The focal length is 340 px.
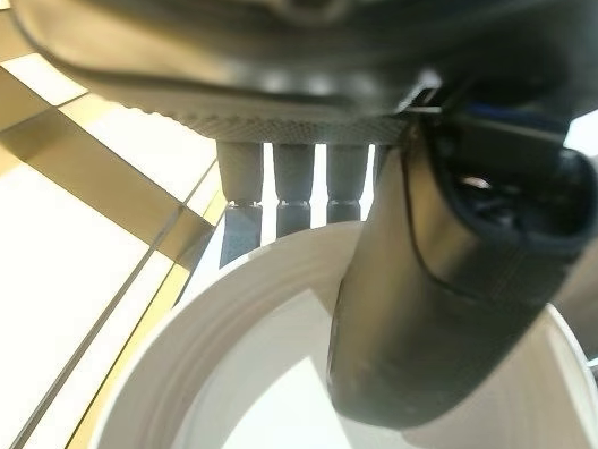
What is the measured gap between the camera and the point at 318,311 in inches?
4.54

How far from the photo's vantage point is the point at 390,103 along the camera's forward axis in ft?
0.201

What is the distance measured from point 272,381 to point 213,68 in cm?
10.0

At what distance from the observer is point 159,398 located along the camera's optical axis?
0.105 meters

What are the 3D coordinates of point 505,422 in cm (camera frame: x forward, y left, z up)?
(12.1, -7.7, -7.4)

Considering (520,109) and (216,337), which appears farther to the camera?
(216,337)

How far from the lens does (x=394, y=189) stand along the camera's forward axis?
0.199 feet

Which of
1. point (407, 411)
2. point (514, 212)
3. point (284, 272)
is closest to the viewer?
point (514, 212)

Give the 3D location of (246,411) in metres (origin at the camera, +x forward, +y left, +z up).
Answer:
(0.117, 0.018, -0.063)

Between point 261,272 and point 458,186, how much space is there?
71 millimetres

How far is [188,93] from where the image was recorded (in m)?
0.063

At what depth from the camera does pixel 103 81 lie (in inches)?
2.37

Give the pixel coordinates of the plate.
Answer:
(321, 408)

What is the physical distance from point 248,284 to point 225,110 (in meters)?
0.056

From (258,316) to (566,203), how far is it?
92mm

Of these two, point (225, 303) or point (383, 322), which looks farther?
point (225, 303)

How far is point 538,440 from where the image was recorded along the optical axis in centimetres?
11.7

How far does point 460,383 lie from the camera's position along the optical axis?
0.066 meters
